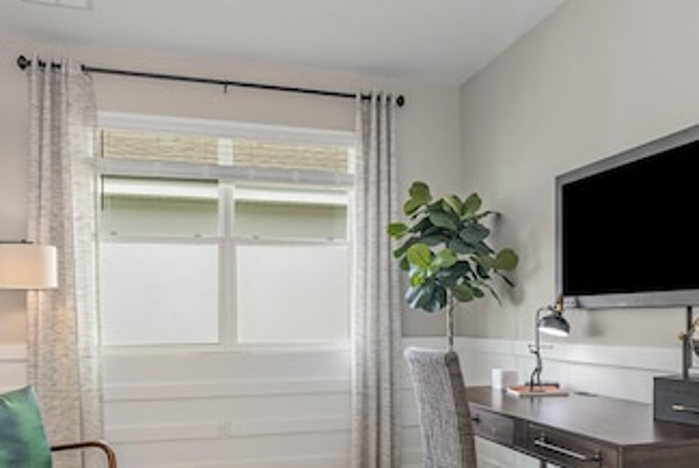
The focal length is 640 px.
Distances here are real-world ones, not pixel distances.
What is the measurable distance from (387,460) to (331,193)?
1869mm

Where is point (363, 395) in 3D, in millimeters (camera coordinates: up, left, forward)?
(-1097, -91, 4191)

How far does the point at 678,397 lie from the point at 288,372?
2.63 m

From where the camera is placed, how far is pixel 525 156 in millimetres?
3852

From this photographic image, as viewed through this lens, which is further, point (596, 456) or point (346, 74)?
point (346, 74)

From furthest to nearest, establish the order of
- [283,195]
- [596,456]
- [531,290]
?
[283,195], [531,290], [596,456]

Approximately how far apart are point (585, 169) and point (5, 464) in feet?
9.92

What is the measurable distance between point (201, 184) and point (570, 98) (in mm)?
2319

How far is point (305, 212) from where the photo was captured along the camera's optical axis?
4447mm

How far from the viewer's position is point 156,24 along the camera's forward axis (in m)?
3.80

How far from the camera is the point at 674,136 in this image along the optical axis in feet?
8.72

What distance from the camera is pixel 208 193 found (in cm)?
429

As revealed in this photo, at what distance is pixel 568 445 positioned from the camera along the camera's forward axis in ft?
6.71

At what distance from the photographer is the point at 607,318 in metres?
3.01

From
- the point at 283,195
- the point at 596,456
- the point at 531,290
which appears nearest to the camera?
the point at 596,456

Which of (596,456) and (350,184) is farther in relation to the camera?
(350,184)

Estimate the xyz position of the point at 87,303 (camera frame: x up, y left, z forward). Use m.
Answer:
(-0.43, 1.58, 3.82)

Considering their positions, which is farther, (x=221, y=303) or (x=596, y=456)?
(x=221, y=303)

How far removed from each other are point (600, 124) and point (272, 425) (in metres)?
2.68

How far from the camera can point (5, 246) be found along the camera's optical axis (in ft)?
11.2

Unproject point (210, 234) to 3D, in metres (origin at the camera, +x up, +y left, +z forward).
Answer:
(-0.02, 0.93, 4.27)

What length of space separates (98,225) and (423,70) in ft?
7.73

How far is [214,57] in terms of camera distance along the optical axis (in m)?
4.28
